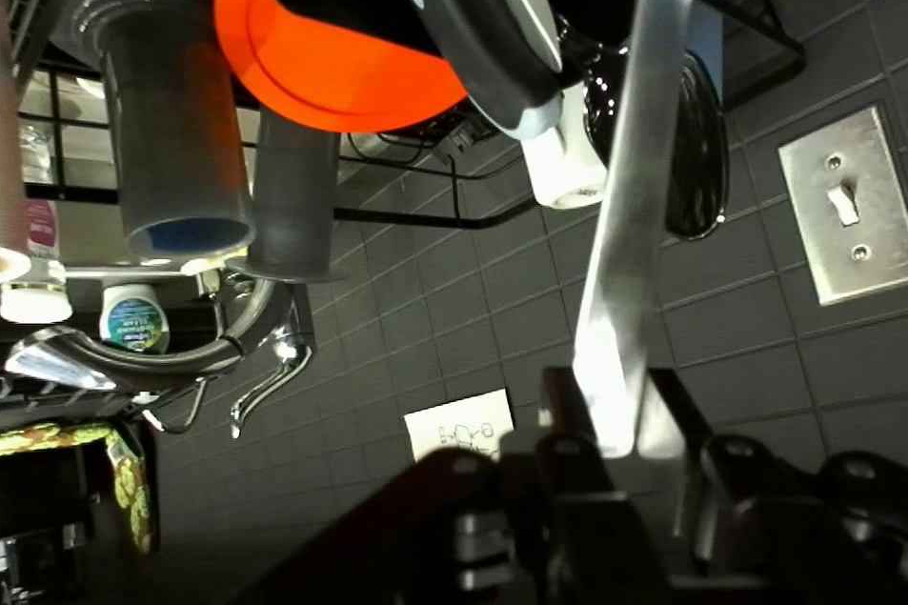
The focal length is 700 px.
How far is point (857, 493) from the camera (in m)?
0.114
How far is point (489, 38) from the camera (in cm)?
23.4
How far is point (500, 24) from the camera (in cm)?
23.3
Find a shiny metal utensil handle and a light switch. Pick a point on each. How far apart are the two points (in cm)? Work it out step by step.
Shiny metal utensil handle: pixel (622, 279), depth ≈ 15.6 cm
Light switch: pixel (842, 179), depth ≈ 44.6 cm
Gap across the image ≈ 21.5 cm
Depth gap = 44.6 - 15.6 = 29.0 cm
Distance = sqrt(gap across the image^2 + depth gap^2) = sqrt(21.5^2 + 29.0^2) = 36.1 cm
